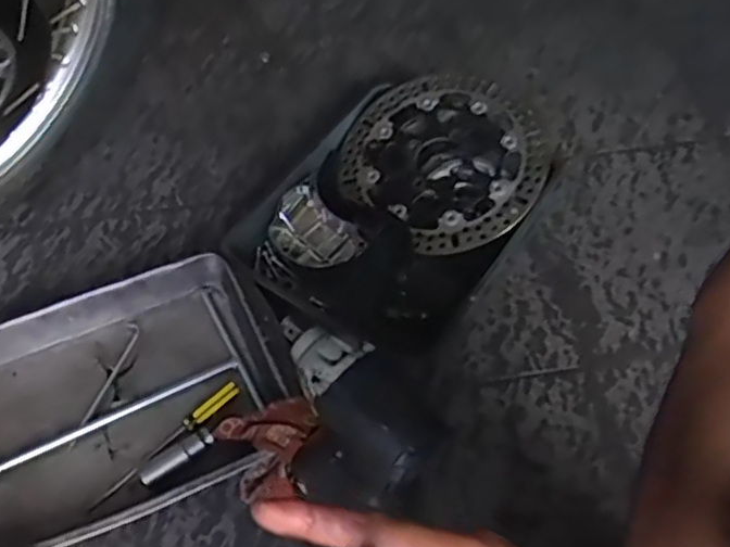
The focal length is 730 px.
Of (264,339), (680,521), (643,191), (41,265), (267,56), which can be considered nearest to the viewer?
(680,521)

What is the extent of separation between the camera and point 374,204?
85.3 centimetres

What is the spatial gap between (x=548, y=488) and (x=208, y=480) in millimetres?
319

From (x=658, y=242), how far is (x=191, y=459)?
56.8 cm

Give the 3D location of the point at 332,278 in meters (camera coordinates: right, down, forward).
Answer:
(-0.036, 0.006, 0.785)

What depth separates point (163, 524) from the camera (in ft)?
2.154

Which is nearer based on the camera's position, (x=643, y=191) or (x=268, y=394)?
(x=268, y=394)

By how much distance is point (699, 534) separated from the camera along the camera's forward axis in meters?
0.430

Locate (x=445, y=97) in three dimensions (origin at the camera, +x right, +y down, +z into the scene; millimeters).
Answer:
(94, -207, 878)

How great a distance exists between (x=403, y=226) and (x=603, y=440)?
296 mm

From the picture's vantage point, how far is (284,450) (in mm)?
654

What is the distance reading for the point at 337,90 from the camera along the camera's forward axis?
0.958 m

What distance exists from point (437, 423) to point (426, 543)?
233mm

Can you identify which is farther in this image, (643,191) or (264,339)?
(643,191)

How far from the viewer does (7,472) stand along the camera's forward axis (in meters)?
0.667

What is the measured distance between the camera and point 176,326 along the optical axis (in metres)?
0.765

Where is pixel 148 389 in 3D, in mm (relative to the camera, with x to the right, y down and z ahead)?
(-223, 119, 731)

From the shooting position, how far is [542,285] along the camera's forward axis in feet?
2.680

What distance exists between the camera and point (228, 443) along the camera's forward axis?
680 millimetres

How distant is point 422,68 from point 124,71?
395 millimetres

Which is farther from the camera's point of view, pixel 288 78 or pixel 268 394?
pixel 288 78

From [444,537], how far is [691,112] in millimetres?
844

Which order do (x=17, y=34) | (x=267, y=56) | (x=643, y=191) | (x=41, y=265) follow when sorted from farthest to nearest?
(x=267, y=56) > (x=643, y=191) > (x=41, y=265) > (x=17, y=34)
